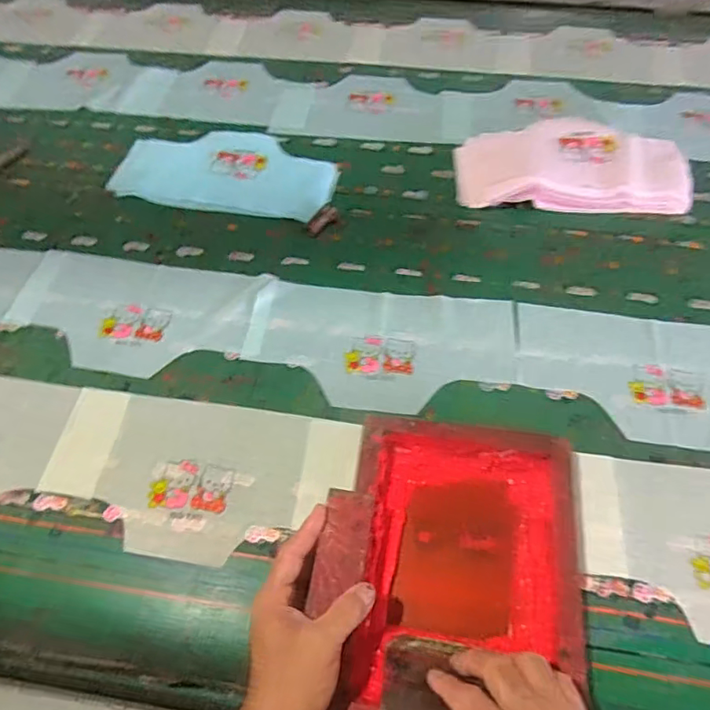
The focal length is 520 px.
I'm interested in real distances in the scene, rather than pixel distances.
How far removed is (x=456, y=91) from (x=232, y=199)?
0.451 meters

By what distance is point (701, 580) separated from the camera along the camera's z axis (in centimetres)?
49.8

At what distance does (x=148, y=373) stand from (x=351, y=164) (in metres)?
0.447

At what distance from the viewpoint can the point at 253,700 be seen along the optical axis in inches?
14.85

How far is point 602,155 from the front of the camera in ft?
2.477

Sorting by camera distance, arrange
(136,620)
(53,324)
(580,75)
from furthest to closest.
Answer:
1. (580,75)
2. (53,324)
3. (136,620)

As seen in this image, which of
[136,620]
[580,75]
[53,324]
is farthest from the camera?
[580,75]

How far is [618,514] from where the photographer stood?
52.9cm

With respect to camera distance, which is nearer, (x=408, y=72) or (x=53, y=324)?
(x=53, y=324)

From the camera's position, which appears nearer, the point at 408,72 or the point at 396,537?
the point at 396,537

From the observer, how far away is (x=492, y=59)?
964 millimetres

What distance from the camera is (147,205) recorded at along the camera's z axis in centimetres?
78.0

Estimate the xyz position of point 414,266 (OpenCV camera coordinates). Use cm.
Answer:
(8.0, -11.9, 69.9)

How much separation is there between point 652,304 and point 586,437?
0.759ft

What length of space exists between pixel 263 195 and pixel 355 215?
14.4cm

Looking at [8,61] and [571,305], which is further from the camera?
[8,61]

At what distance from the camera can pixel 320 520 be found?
1.505ft

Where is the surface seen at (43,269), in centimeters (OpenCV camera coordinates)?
(-43.0, -11.8, 71.5)

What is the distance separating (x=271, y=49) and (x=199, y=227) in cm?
49.3

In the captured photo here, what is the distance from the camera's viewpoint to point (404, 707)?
0.384m

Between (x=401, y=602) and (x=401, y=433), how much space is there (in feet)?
0.521

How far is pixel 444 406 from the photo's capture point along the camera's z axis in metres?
0.593

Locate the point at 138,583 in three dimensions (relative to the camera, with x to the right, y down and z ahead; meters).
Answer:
(-0.211, 0.223, 0.504)
